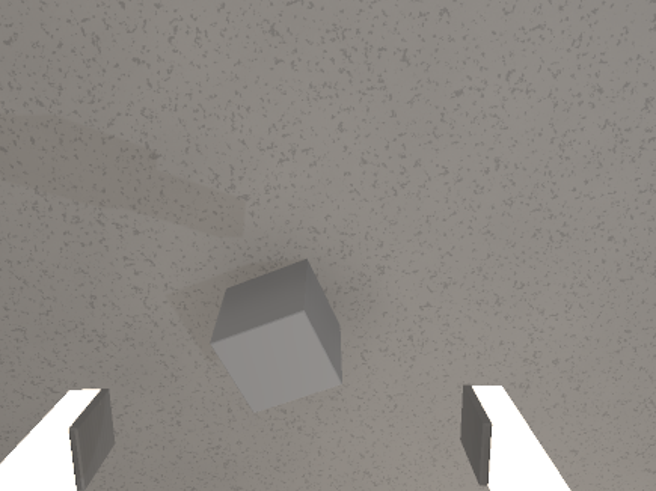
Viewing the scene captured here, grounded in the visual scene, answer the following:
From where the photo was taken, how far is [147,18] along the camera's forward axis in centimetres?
23.4

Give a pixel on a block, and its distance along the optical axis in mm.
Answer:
(279, 338), 246 mm

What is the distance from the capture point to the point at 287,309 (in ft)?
0.809

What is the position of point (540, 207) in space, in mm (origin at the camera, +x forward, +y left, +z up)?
(271, -100, 18)

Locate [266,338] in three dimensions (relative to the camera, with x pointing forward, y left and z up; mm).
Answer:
(246, 27, -40)

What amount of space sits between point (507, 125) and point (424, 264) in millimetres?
76

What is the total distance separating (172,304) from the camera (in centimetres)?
29.5

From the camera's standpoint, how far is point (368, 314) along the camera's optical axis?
0.976 ft

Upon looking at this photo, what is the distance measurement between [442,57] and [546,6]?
1.75 inches

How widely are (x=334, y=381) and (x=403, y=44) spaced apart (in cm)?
14.8

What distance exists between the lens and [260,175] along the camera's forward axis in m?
0.264

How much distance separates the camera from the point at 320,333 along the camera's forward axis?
0.253m

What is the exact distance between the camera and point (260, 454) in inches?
13.46

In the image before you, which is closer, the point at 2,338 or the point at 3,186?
the point at 3,186

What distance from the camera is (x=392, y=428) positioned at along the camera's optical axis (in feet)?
1.093

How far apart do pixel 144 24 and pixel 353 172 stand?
0.106m
